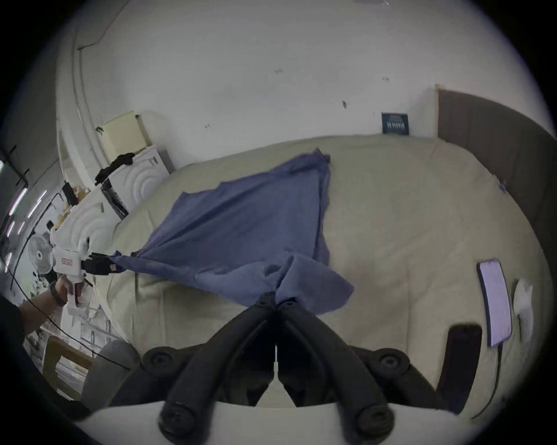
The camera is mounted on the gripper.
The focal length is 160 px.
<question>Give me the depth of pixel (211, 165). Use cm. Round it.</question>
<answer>99 cm</answer>
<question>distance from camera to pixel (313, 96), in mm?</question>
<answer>759 mm</answer>
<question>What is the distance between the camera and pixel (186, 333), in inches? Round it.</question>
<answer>8 in</answer>
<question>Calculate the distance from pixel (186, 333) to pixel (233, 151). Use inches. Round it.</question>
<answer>48 in</answer>
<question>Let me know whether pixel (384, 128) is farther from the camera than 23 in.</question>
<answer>yes</answer>
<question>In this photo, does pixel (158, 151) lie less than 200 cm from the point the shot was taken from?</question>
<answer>yes</answer>
